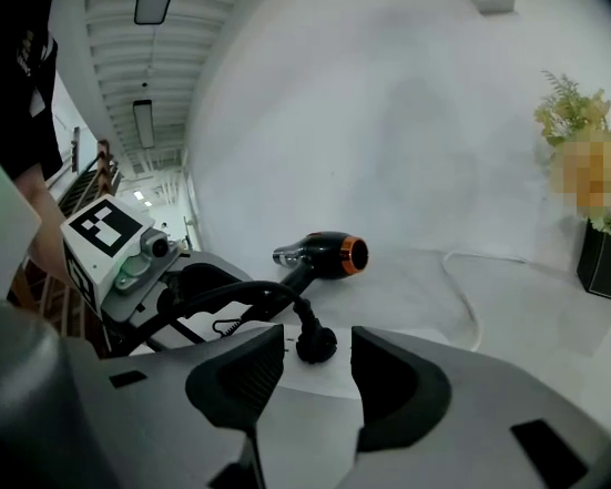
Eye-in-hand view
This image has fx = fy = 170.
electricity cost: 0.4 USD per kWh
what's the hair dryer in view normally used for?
It's used to dry hair by blowing warm air.
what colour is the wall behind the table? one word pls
White
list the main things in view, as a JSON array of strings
["hair dryer", "black plug", "black cord", "white cable", "flowers", "black vase", "table", "gripper jaws", "black and white marker", "ceiling lights", "person's arm"]
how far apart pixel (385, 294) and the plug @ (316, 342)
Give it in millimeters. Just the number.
167
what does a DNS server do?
It translates domain names into IP addresses.
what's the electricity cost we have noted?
The electricity cost is 0.4 USD per kWh.
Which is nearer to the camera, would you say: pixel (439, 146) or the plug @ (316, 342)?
plug @ (316, 342)
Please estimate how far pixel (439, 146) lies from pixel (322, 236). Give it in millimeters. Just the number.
319
